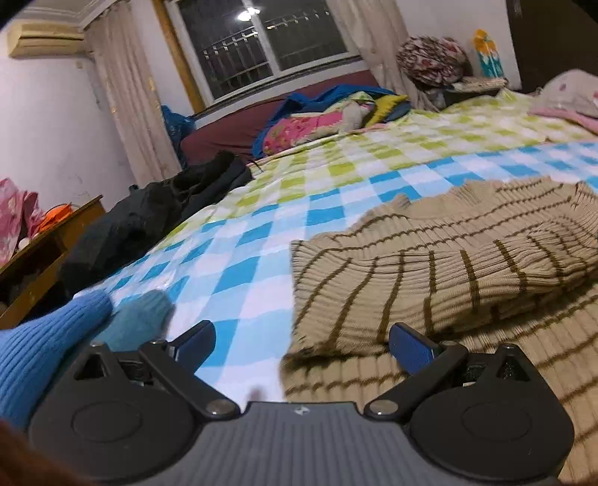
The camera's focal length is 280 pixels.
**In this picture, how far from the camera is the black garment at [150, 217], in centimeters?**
Around 60.7 cm.

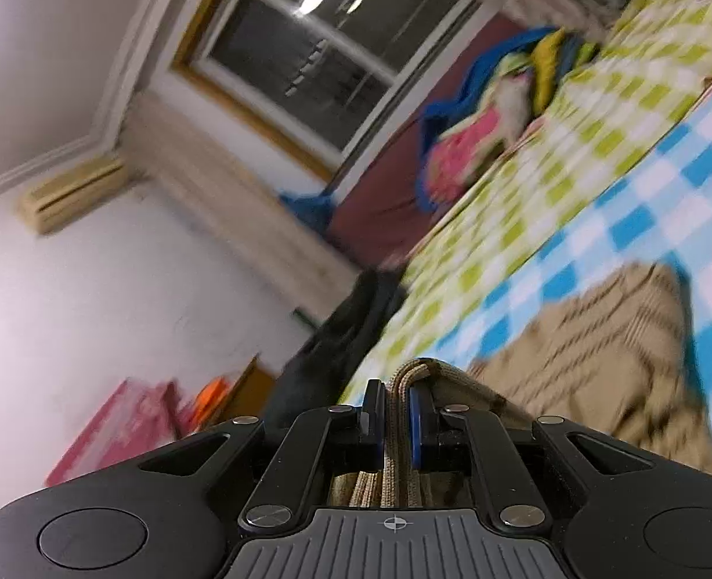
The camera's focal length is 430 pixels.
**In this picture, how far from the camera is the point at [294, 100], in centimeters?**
Around 256.8 cm.

